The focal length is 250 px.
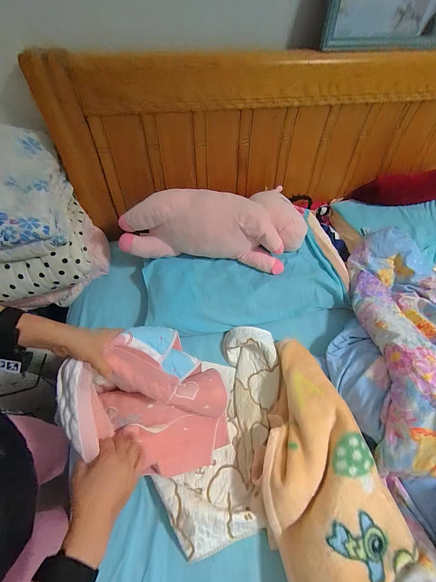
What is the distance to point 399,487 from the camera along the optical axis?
58.7 cm

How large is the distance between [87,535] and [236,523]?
1.206 feet

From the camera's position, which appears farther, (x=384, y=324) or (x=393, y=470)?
(x=384, y=324)

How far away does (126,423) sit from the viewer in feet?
1.771

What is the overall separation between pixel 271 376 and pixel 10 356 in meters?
0.606

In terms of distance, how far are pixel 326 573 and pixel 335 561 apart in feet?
0.084

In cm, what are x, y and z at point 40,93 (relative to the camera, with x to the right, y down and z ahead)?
(-49.3, -54.8, 68.8)

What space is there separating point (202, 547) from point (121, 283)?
2.471ft

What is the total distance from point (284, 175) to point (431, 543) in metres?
1.193

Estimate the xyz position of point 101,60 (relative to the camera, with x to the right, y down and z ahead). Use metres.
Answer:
(-0.284, -0.560, 0.603)

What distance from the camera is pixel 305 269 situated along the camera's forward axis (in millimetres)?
846

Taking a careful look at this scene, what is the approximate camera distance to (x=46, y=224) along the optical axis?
0.645 m

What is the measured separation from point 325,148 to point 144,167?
0.718 m

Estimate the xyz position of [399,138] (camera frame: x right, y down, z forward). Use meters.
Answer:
(0.707, -0.594, 0.966)

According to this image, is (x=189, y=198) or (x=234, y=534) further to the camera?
(x=189, y=198)

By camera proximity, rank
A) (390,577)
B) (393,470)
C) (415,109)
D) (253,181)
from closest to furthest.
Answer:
(390,577), (393,470), (415,109), (253,181)

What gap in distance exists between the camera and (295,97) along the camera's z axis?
2.511ft

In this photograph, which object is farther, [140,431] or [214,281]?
[214,281]

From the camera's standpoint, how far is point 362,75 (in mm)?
768

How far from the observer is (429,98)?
2.914ft

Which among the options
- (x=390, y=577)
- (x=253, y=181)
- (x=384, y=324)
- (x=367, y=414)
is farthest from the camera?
(x=253, y=181)

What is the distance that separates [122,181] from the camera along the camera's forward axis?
42.01 inches

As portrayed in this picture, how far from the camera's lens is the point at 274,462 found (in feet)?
1.847
